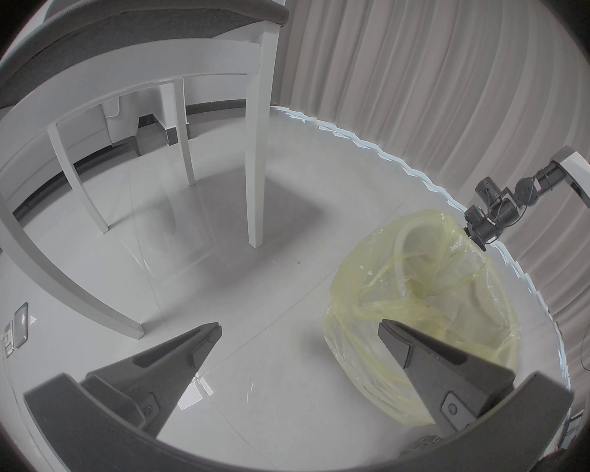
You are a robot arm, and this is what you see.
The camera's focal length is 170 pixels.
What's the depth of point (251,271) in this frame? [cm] ~37.7 centimetres.
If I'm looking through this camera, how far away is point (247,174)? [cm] ~28.2 centimetres.
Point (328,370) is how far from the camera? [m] ~0.266 metres.
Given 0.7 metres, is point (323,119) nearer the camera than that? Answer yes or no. No.
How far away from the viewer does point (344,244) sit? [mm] ~481 millimetres.
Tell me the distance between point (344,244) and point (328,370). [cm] ~32.4 centimetres.
